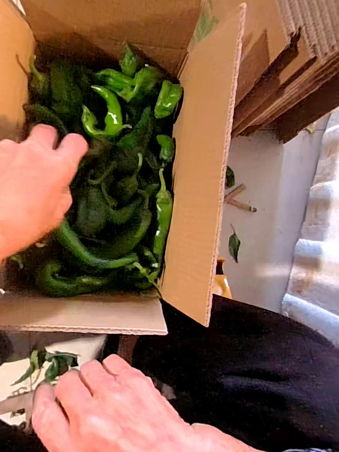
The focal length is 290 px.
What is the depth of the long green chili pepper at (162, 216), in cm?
33.8
